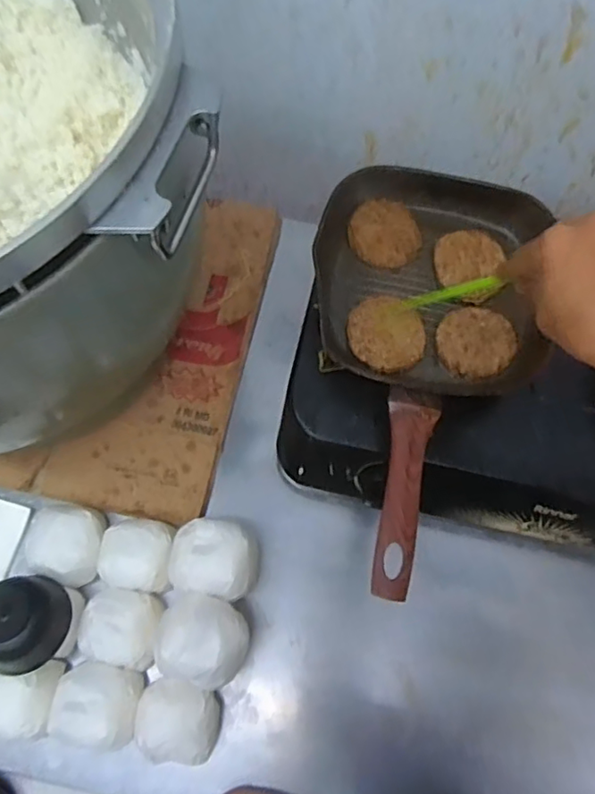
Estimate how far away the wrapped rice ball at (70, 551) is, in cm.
63.9
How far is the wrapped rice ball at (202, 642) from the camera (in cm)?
56.8
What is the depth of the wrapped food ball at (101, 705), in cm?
58.3
